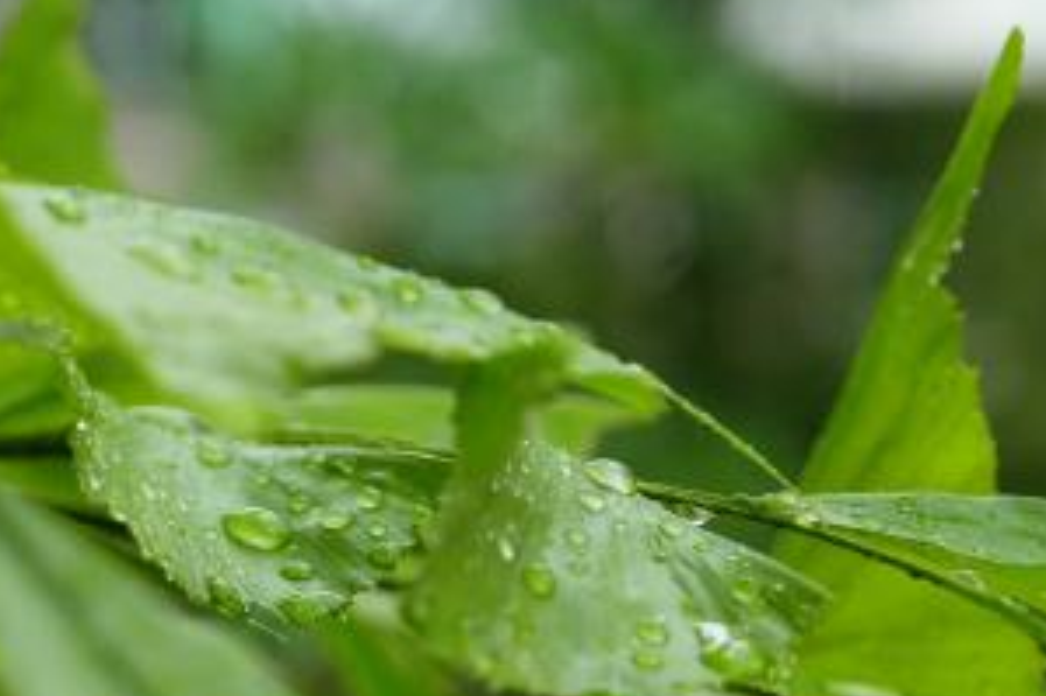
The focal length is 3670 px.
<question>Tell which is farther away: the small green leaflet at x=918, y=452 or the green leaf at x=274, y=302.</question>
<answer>the small green leaflet</answer>
